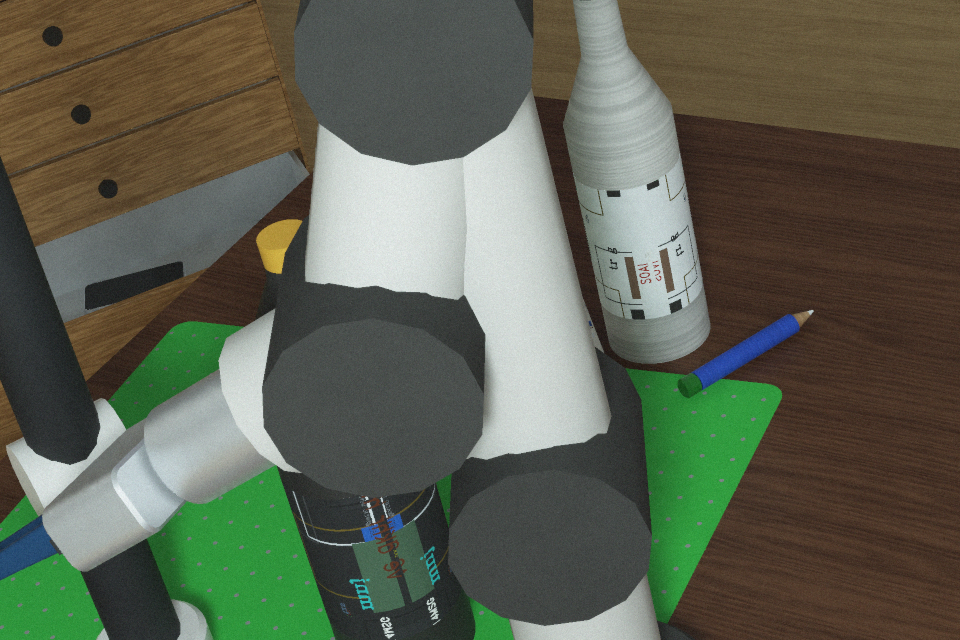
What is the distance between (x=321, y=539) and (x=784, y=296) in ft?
1.545

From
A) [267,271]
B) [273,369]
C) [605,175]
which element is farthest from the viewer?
[605,175]

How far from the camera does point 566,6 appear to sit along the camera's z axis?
378.2 centimetres

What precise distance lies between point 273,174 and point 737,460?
1796 millimetres

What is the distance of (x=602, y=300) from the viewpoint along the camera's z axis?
150.1 centimetres

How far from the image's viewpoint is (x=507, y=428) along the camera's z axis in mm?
1035

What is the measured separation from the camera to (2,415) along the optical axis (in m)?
2.804

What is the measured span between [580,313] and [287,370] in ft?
0.527

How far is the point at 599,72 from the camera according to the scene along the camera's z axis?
4.563 ft

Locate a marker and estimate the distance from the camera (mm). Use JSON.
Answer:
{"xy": [741, 354], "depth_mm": 1470}

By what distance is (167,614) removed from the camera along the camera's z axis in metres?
1.301

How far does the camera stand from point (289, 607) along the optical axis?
53.89 inches

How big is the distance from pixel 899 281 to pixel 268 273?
1.856ft

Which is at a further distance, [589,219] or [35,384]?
[589,219]

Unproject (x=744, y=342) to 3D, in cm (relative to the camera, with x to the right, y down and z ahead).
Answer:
(18.8, 1.6, 147.7)

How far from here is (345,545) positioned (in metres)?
1.220

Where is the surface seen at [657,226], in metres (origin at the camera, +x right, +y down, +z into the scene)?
(0.123, -0.065, 1.439)

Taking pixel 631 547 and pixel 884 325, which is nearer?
pixel 631 547
